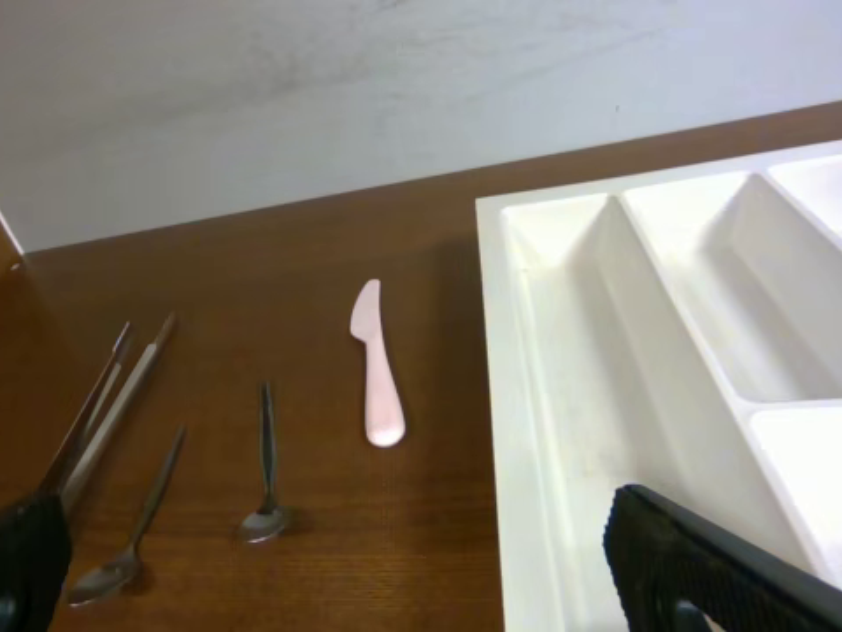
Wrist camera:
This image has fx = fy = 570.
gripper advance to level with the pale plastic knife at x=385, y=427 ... 19 centimetres
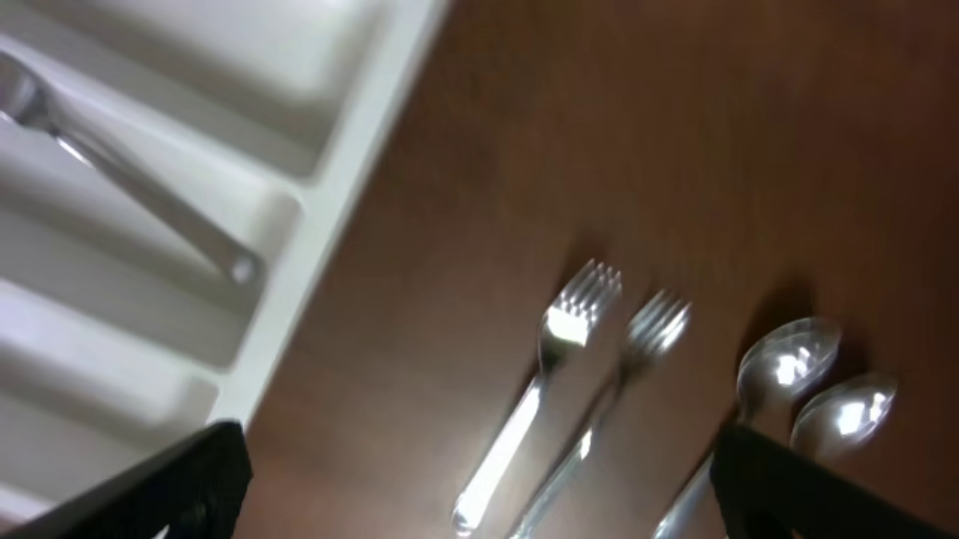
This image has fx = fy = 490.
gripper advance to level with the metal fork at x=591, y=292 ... 18 centimetres
